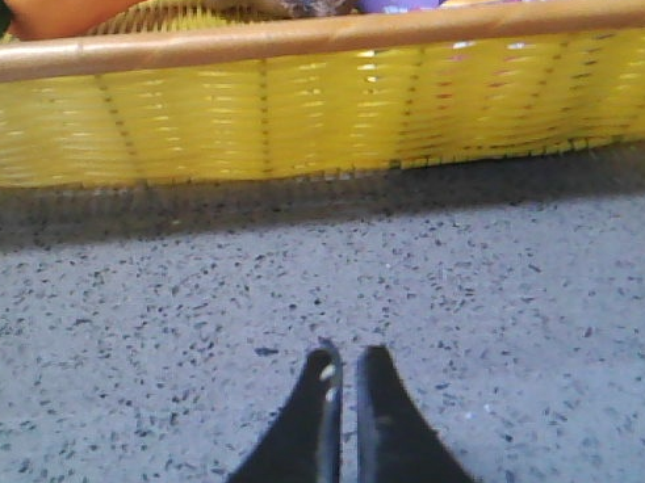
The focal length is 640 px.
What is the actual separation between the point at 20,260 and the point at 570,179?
0.194m

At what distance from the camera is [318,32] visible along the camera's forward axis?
0.555ft

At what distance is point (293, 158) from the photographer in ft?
0.728

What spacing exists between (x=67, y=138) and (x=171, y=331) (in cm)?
6.8

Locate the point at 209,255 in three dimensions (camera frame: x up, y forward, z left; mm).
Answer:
(-4, 210, 37)

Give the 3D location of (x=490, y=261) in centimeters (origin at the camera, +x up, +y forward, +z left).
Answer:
(-0.6, 20.5, -5.4)

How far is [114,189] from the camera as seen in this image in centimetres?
23.7

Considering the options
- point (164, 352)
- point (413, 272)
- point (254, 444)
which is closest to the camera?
point (254, 444)

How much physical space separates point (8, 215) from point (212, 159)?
0.075 m

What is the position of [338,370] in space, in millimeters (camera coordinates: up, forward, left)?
(-21, 106, -3)

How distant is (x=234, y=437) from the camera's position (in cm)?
15.8

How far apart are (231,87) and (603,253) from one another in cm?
12.8

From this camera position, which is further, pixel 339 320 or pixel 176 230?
pixel 176 230

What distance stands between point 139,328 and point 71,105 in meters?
0.066

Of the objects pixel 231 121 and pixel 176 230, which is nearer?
pixel 231 121

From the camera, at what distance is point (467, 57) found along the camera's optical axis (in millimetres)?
183

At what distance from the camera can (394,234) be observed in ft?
0.709

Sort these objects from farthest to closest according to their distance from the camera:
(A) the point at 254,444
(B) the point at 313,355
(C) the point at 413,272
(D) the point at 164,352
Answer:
(C) the point at 413,272
(D) the point at 164,352
(A) the point at 254,444
(B) the point at 313,355

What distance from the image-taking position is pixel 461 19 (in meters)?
0.173

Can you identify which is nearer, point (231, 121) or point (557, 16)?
point (557, 16)

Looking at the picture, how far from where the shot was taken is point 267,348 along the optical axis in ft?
0.589

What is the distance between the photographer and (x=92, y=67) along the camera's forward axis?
0.168 meters

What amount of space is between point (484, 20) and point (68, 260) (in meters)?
0.147
